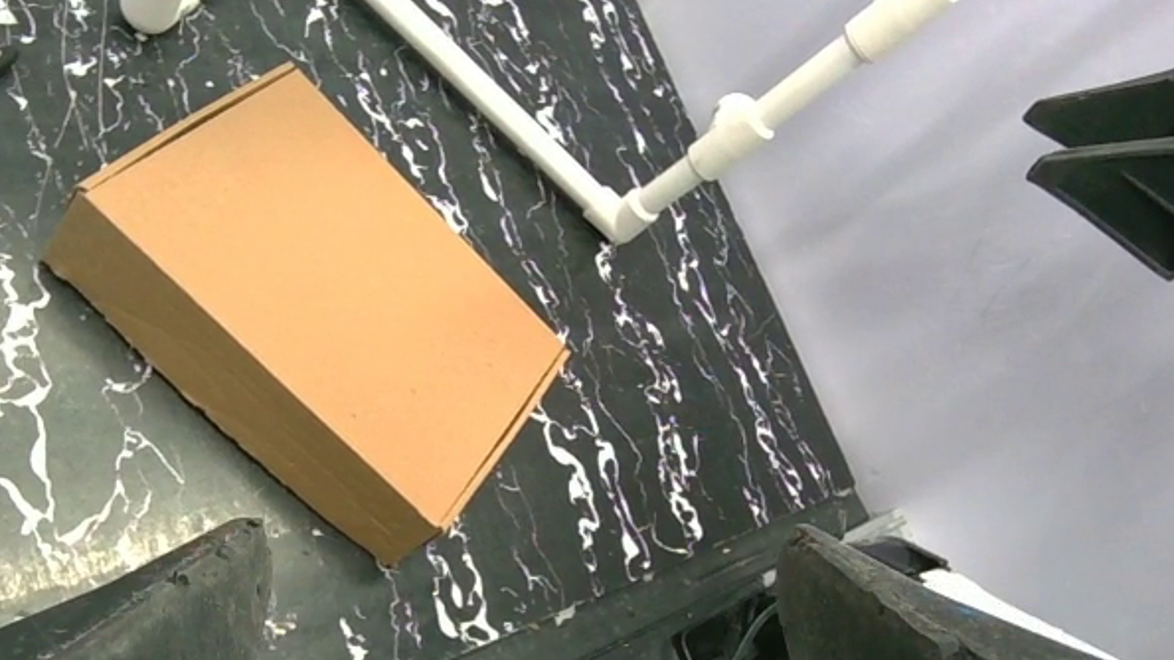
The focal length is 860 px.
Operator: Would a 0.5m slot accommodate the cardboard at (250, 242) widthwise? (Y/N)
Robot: Y.
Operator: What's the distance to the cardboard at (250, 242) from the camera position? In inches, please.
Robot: Depth: 18.6in.
